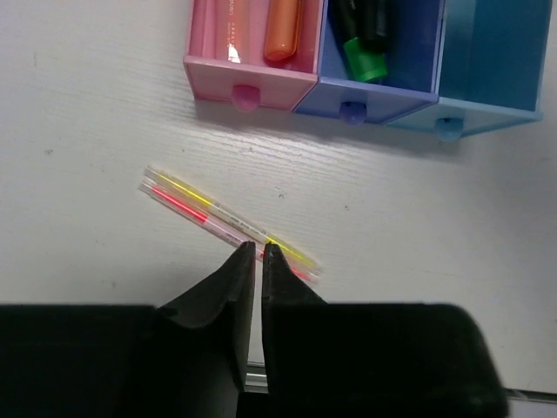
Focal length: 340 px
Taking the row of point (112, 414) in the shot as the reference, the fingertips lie above it.
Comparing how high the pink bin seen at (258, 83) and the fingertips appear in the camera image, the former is higher.
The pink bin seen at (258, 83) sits 0.11 metres from the gripper's fingertips.
